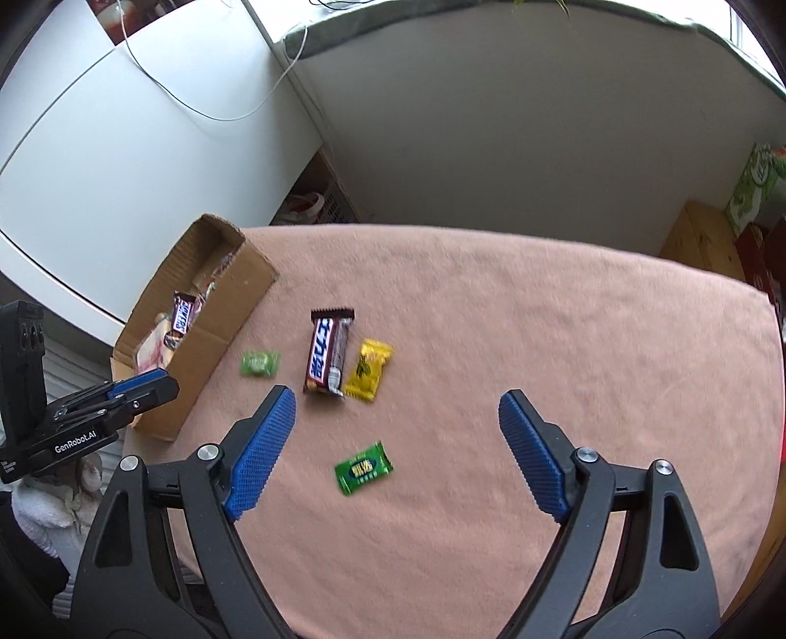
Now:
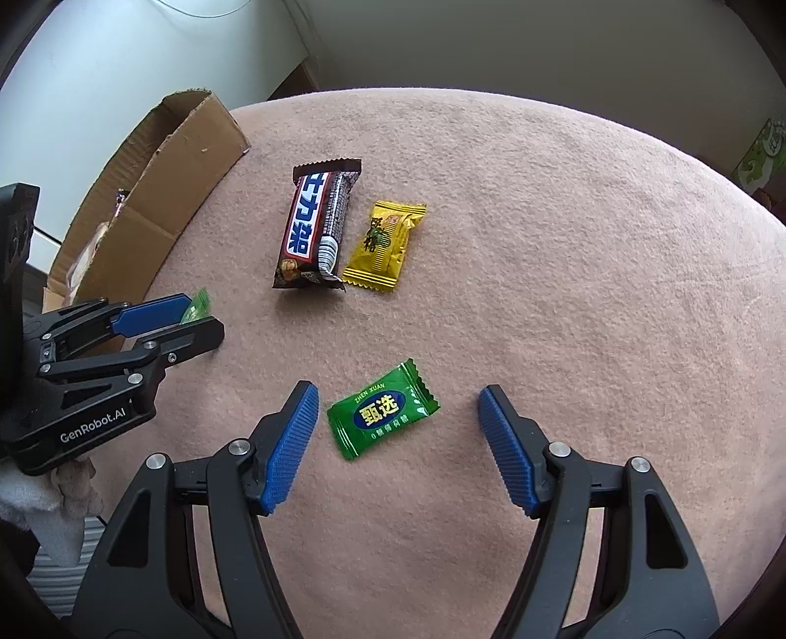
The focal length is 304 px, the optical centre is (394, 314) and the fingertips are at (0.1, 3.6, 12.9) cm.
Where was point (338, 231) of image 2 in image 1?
[340, 363]
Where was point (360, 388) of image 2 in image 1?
[352, 455]
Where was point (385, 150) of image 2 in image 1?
[372, 295]
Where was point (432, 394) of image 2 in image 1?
[390, 461]
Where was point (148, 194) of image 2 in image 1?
[208, 315]
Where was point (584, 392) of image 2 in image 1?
[487, 465]
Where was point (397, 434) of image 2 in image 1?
[371, 482]
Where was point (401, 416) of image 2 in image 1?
[374, 472]
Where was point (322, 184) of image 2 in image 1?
[329, 329]
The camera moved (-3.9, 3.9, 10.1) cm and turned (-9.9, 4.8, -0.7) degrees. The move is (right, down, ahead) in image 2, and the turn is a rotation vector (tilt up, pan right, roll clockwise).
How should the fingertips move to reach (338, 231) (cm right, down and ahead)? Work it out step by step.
Same point in image 1: (340, 363)
Lens distortion: small
With the camera's turn undone = (340, 363) rotated by (9.9, -4.8, 0.7) degrees = (314, 310)
Parallax in y = 310 - 231 = 79 px
Pixels from centre = 310 - 314 = -4 px
Depth = (focal length × move down - pixels from centre × move ahead) / parallax = (304 × 3.9 - (-4) × 10.1) / 79 = (1185.6 - (-40.4)) / 79 = 1226 / 79 = 15.5 cm
Right of the camera ≈ -3.0 cm
Down from the camera ≈ -4.5 cm
Offset = (right, down, depth) - fingertips = (-3.0, -4.5, 15.5) - (0.1, 3.6, 12.9) = (-3.1, -8.1, 2.6) cm
If I closed now, would that point be between the fingertips? no
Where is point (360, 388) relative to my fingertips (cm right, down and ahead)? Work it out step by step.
Same point in image 1: (352, 455)
Lens distortion: too large to triangulate
Estimated depth ≈ 13.7 cm
Right of the camera = (x - centre x) × depth / focal length = (360 - 394) × 13.7 / 304 = -1.5 cm
Down from the camera = (y - centre y) × depth / focal length = (388 - 314) × 13.7 / 304 = 3.3 cm
Offset = (right, down, depth) - fingertips = (-1.5, 3.3, 13.7) - (0.1, 3.6, 12.9) = (-1.6, -0.3, 0.8) cm
If I closed now, would that point be between the fingertips? maybe
